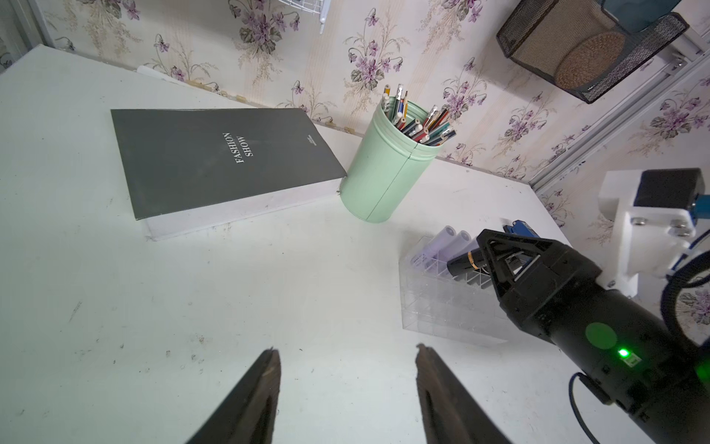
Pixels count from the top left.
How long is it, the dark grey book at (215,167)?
26.7 centimeters

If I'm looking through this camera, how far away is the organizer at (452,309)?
36.6 centimeters

